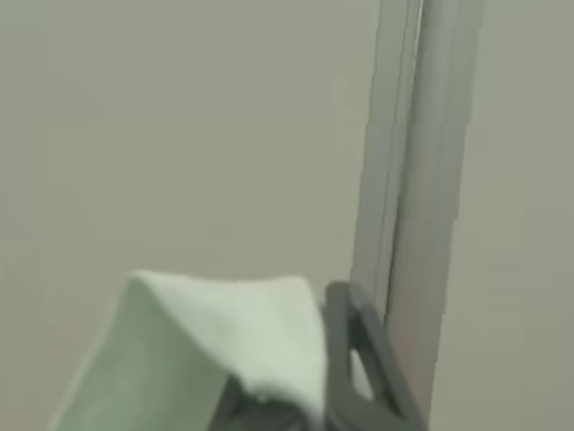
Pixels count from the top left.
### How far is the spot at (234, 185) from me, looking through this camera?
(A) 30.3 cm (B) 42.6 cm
B

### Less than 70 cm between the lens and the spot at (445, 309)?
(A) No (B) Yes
B

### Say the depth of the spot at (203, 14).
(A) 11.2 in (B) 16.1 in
B

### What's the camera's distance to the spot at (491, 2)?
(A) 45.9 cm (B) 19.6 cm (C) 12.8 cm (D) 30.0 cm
A

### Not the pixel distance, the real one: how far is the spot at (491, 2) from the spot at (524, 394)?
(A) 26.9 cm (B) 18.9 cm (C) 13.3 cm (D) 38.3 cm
A

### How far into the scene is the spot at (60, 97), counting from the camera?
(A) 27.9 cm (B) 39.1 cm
B

